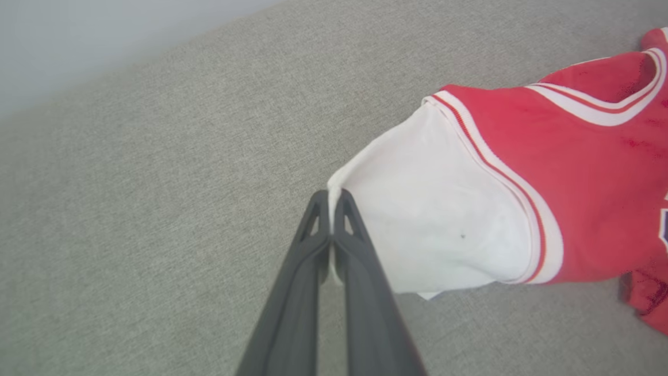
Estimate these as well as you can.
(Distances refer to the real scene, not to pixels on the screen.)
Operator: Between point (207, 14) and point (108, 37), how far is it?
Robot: around 132 millimetres
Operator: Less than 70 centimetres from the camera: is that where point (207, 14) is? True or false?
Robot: true
